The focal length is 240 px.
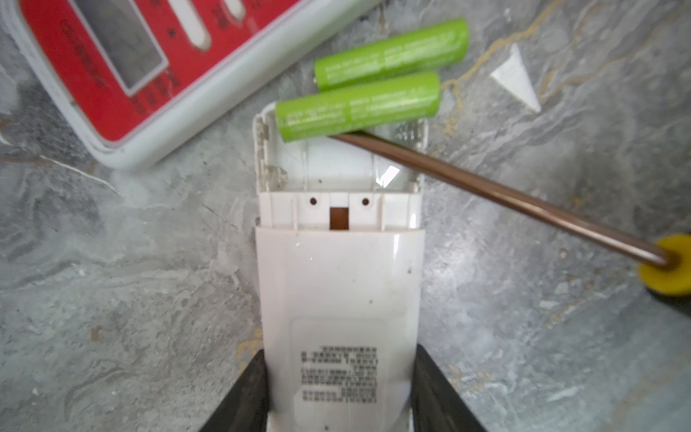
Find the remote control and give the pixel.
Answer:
(338,292)

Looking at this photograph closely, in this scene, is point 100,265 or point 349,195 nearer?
point 349,195

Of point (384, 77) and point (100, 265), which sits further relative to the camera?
point (100, 265)

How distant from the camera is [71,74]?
0.068 meters

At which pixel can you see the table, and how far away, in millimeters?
[130,280], 100 millimeters

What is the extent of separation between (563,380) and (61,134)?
8.27 inches

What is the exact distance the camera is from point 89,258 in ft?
0.326

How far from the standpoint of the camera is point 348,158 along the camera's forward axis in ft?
0.263

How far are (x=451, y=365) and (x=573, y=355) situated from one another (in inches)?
1.79

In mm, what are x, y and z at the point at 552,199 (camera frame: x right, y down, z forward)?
(72, -7, 81)

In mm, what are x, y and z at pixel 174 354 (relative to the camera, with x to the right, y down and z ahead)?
(-72, 54, 106)

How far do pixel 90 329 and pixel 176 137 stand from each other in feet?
0.317

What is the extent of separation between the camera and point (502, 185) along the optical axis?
80 millimetres

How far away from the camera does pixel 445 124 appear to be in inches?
3.09

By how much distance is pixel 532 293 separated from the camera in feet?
0.289

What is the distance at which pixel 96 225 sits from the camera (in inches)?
3.78

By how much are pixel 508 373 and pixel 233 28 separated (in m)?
0.143

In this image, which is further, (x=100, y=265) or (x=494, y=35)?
(x=100, y=265)

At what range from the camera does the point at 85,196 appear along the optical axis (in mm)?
94
